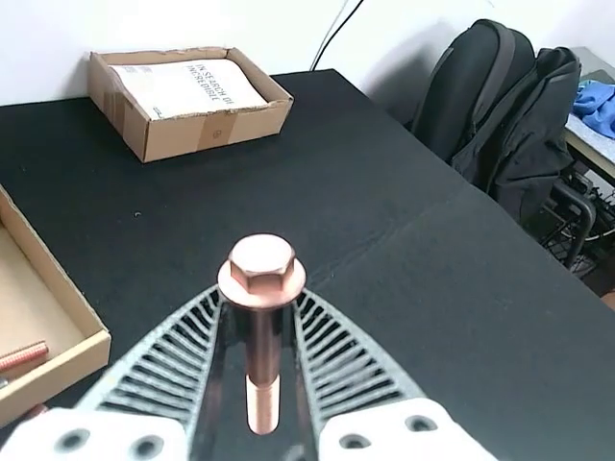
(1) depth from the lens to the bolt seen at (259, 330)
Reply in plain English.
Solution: Around 11.8 cm.
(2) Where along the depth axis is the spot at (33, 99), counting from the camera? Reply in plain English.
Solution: It's about 54.2 cm away.
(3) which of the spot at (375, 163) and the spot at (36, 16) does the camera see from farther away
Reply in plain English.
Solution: The farther one is the spot at (375, 163).
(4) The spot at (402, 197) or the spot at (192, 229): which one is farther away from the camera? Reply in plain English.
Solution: The spot at (402, 197), I'd say.
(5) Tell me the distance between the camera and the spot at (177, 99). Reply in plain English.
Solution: Depth: 55.5 cm.
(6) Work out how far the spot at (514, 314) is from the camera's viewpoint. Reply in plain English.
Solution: That's 53.1 cm.
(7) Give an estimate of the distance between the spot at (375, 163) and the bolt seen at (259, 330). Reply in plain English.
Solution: Approximately 60.3 cm.
